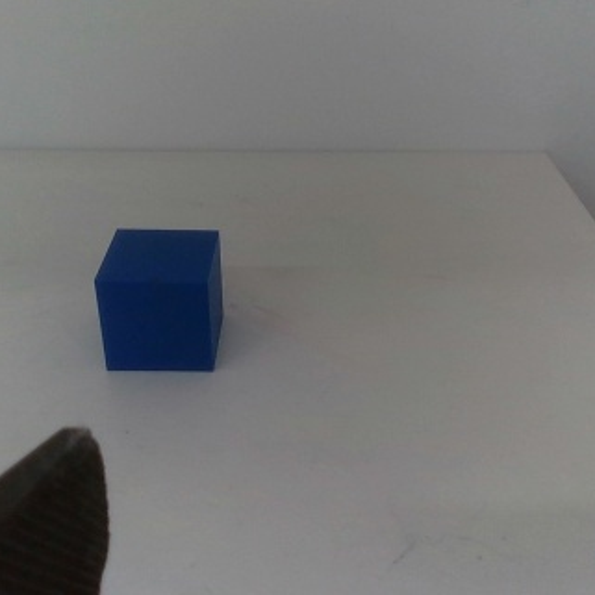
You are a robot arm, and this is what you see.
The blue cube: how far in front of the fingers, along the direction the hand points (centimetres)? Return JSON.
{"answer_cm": 25.3}
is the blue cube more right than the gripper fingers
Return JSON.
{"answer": false}
